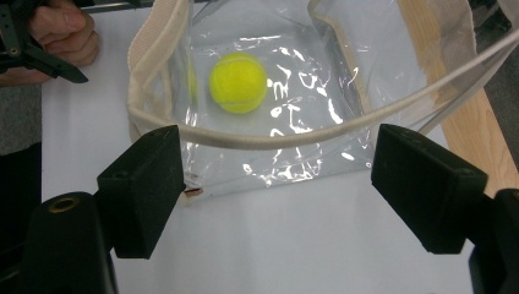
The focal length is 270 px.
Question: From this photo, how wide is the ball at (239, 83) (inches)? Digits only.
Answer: 2.5

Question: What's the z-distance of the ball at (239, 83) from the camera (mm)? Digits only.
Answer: 287

